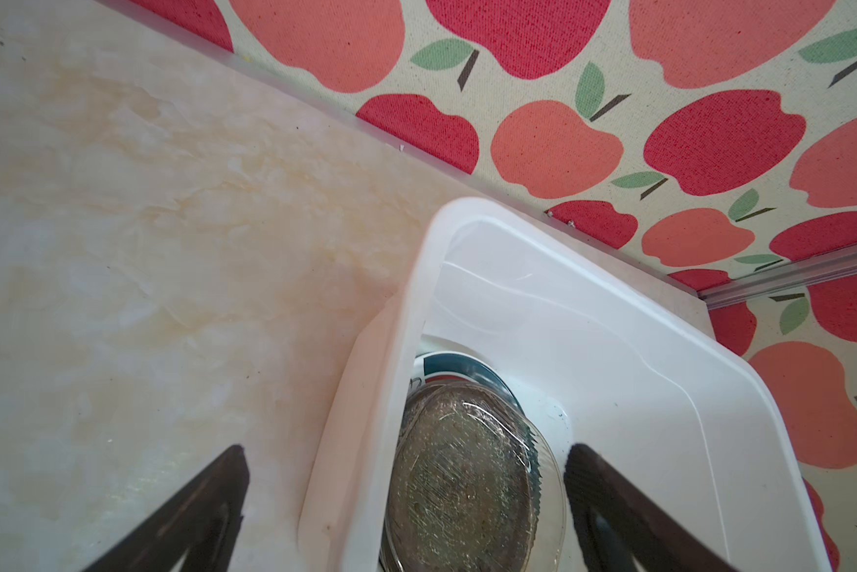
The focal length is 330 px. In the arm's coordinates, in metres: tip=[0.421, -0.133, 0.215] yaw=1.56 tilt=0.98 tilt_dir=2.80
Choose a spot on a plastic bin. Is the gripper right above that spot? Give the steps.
Plastic bin: at (619, 379)
Going straight down, the gripper lands at: (373, 457)
Error right in the picture ≈ 0.286 m
Error up in the picture ≈ 0.050 m
Picture right, in the arm's axes = (cos(yaw), sin(yaw)) = (cos(1.56), sin(1.56)) = (0.011, 1.000)
Picture up, in the arm's axes = (-sin(yaw), cos(yaw)) = (-1.000, 0.011)
Move = error right × picture right + error up × picture up = 0.286 × (0.011, 1.000) + 0.050 × (-1.000, 0.011) = (-0.047, 0.287) m
Goal = tip + move = (0.421, -0.133) + (-0.047, 0.287) = (0.374, 0.154) m
Length of the move = √((-0.047)² + 0.287²) = 0.291 m
Lined up (within 0.02 m)? 0.291 ≥ 0.02, so no
